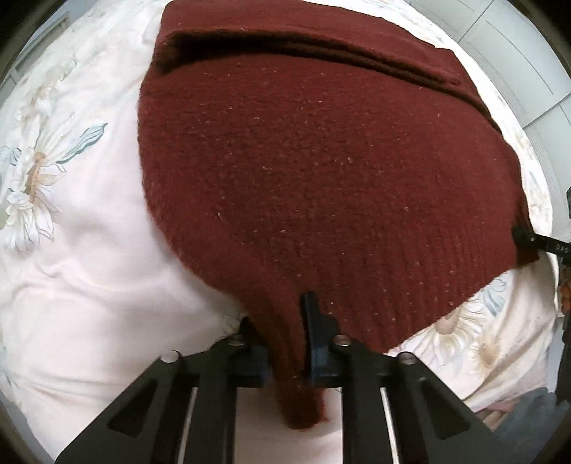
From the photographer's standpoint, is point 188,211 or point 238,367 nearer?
point 238,367

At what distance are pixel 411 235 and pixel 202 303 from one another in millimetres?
124

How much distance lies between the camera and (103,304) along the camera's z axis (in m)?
0.085

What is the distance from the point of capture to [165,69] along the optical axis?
0.121 metres

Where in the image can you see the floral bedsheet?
[82, 271]

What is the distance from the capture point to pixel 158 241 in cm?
10.0

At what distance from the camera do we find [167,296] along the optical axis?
96 mm

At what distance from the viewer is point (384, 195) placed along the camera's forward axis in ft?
0.397

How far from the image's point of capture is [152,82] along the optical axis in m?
0.116

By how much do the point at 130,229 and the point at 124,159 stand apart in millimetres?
49

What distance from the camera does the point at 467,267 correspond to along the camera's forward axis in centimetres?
12.4

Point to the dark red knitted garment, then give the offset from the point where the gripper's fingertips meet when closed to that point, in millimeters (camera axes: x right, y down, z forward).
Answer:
[321, 171], offset (20, -73, -13)

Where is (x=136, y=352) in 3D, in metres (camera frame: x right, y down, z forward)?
(-0.078, 0.058, 0.083)

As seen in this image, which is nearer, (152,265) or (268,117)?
(152,265)

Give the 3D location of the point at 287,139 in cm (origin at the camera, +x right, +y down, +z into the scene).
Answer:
(0.0, -5.9, 11.9)

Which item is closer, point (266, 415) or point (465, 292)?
point (266, 415)

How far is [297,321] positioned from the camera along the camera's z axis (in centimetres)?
8.9

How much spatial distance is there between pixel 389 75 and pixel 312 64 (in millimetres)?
85

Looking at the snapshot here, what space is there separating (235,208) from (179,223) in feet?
0.096
